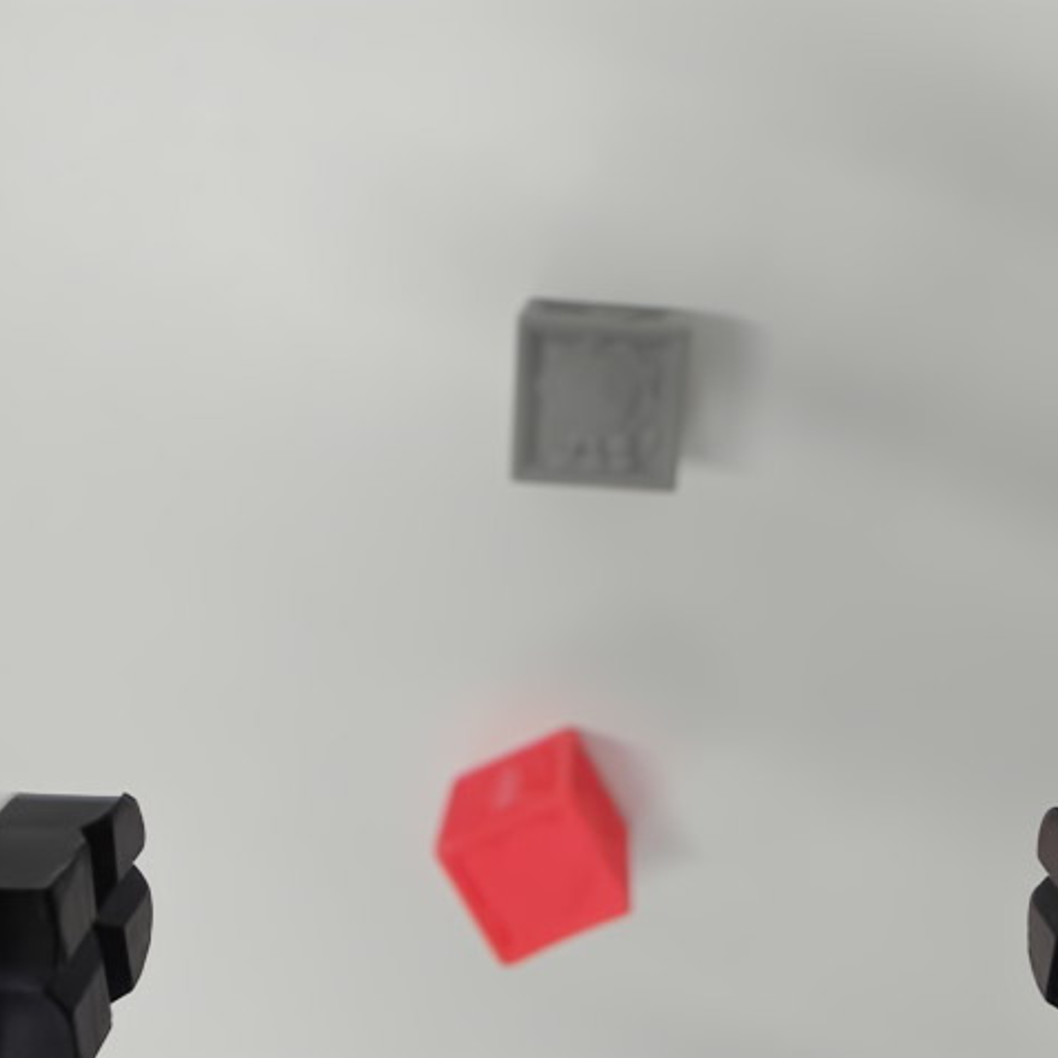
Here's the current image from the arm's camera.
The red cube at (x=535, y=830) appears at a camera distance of 40.0 centimeters.
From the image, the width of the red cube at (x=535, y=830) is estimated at 7.1 centimeters.
